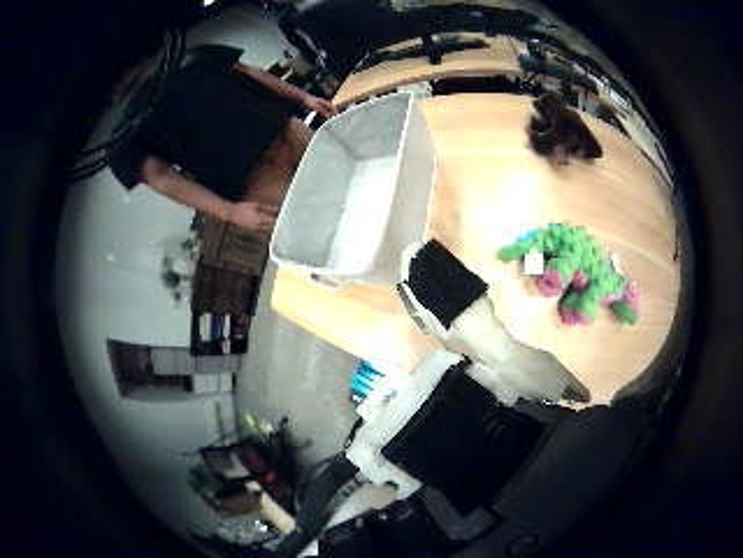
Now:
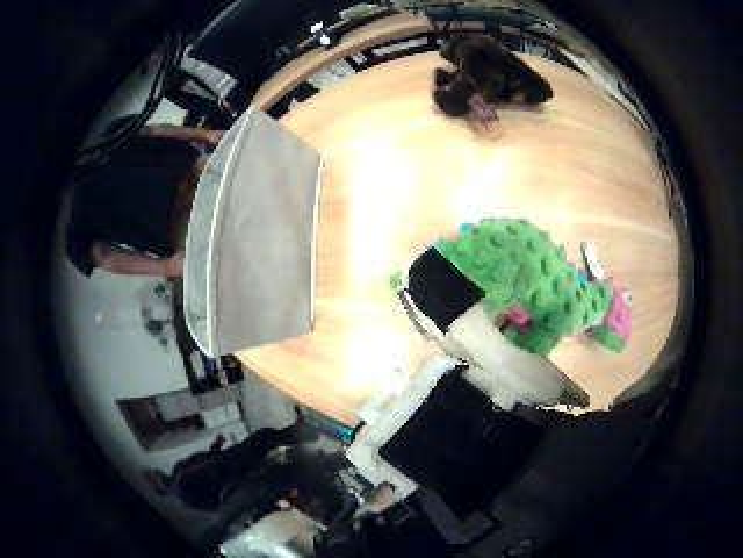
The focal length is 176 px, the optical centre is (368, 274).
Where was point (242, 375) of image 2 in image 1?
[246, 349]
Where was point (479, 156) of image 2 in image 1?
[552, 186]
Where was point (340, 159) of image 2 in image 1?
[452, 159]
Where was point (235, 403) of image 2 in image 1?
[230, 375]
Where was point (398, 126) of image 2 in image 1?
[500, 149]
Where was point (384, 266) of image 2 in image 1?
[489, 242]
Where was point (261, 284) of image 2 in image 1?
[404, 228]
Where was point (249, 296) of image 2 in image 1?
[398, 232]
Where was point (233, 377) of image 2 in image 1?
[236, 349]
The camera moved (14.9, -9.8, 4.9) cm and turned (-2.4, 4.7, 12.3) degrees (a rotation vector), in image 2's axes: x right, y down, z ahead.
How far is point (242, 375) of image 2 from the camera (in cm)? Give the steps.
Same point in image 1: (246, 349)
Lens distortion: too large to triangulate
Depth by eye ≈ 202.3 cm
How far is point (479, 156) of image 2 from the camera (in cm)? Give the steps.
Same point in image 1: (552, 186)
Lens distortion: too large to triangulate
Depth by eye ≈ 17.1 cm
